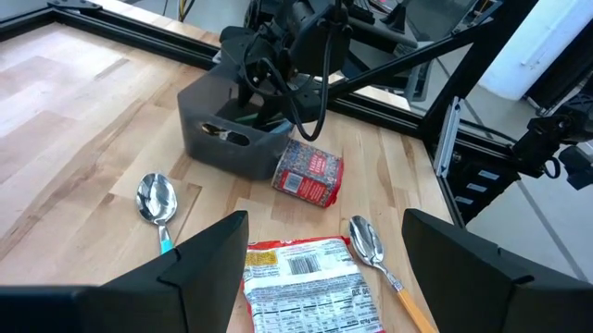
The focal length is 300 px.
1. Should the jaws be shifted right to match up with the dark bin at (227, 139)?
no
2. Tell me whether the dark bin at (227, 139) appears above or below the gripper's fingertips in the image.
above
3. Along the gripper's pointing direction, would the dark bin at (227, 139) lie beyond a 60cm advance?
no
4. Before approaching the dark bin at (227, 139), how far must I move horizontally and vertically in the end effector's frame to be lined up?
left: 9.7cm, down: 3.3cm
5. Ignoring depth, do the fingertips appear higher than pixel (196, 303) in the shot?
yes
